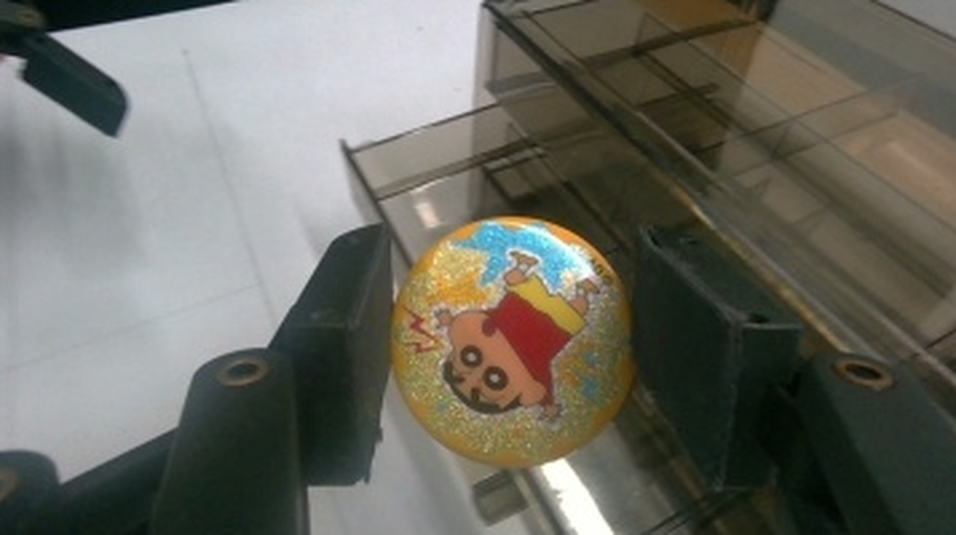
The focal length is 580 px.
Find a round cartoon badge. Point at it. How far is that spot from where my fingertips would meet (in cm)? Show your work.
Where the fingertips would meet: pixel (508, 271), depth ≈ 11.2 cm
Round cartoon badge: pixel (512, 357), depth ≈ 8.4 cm
Forward = object depth - fingertip depth = 8.4 - 11.2 = -2.8 cm
Right of the fingertips ≈ -0.2 cm
Down from the fingertips ≈ 1.1 cm
Distance = √(forward² + right² + down²) = √((-2.8)² + (-0.2)² + 1.1²) = 3.0 cm
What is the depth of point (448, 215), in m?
0.231
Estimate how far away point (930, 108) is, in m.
0.175
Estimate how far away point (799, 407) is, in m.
0.066
